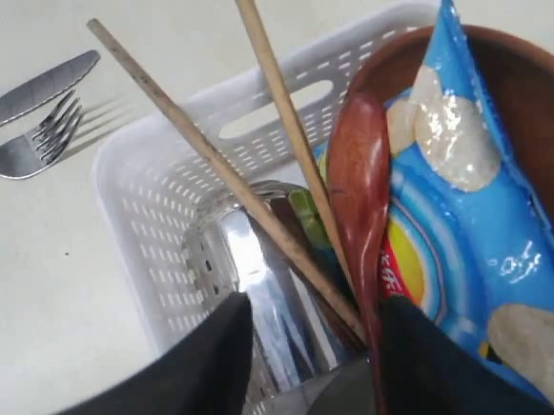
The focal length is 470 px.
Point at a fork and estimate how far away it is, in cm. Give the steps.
Position in the image: (30, 152)
Edge pixels: (33, 128), (57, 159)
Span in the image = √((57 - 33)² + (159 - 128)²) = 39 px
Real span ≈ 2.4 cm
Depth = focal length × real span / span in the image = 470 × 2.4 / 39 = 28.9 cm
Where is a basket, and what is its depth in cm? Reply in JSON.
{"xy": [151, 180], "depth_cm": 20.1}
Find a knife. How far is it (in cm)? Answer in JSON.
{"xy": [50, 85], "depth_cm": 27.6}
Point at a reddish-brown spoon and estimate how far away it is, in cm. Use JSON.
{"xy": [359, 149], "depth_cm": 15.6}
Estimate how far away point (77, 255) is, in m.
0.260
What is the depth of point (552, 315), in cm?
12.8
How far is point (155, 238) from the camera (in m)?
0.192
